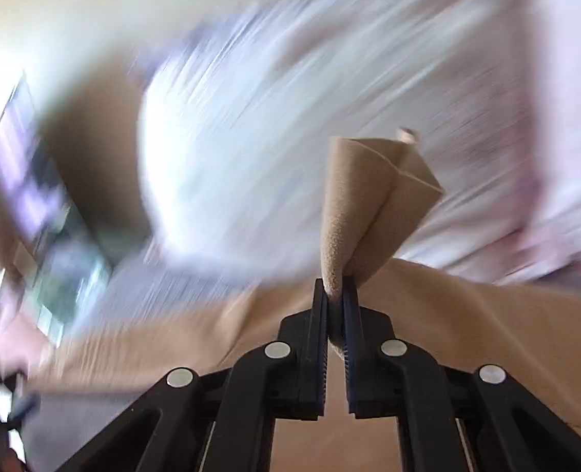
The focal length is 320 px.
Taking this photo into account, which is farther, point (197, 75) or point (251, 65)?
point (197, 75)

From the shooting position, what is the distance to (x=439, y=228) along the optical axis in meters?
0.28

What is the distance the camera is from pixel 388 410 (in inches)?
2.51

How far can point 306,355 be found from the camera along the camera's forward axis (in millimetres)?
81

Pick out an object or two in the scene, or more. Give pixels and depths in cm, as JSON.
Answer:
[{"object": "tan garment", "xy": [377, 203], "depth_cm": 10.8}]

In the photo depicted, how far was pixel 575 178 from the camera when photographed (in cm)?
21.1

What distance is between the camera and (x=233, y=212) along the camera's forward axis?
0.38m

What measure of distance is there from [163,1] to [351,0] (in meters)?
0.40

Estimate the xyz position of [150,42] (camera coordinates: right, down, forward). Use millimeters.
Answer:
(-276, -348, 471)

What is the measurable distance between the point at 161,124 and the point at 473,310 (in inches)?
17.35

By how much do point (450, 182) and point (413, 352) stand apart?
23.8cm

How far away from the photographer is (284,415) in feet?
0.22

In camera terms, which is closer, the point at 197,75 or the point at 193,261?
the point at 197,75

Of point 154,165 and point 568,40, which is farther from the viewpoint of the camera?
point 154,165

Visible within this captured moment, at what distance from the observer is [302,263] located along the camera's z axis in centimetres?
37.9

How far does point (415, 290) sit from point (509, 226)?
0.610 feet

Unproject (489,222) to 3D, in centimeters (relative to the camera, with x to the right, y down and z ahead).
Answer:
(19.0, -1.0, 26.2)

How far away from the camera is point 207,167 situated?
367 mm
